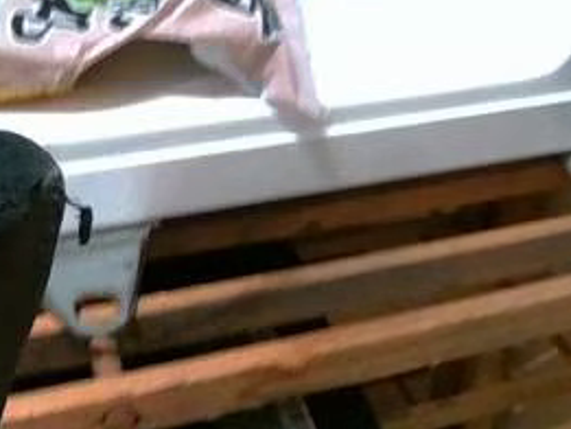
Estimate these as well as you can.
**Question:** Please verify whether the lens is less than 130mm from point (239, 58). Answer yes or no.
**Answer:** No

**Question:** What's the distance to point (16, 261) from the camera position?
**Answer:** Approximately 3.4in

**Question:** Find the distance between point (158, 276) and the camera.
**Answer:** Approximately 11.3in

